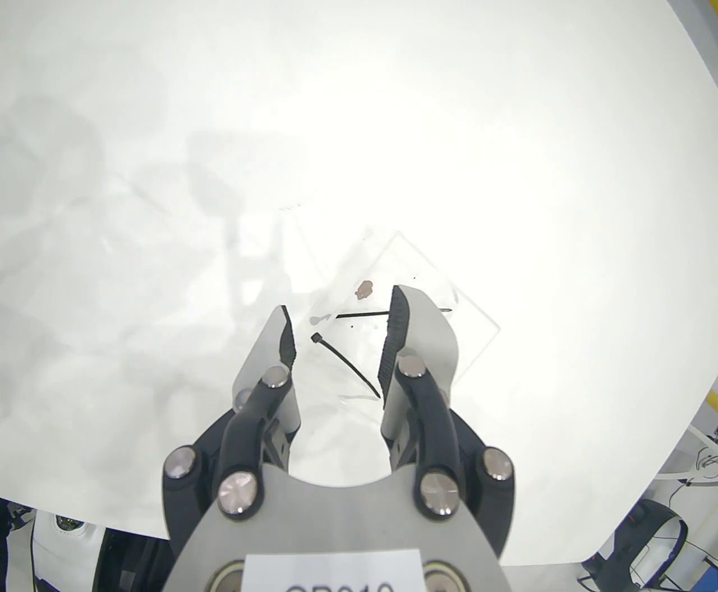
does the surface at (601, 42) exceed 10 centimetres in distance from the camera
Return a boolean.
true

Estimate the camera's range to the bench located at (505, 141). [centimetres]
19.0 centimetres, roughly.

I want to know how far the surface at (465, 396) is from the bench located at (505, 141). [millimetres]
approx 204 millimetres

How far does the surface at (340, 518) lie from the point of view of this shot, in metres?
Looks like 0.054 metres.

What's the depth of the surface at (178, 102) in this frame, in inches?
5.5 inches from the camera.

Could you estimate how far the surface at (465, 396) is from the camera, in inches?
It's 9.1 inches away.

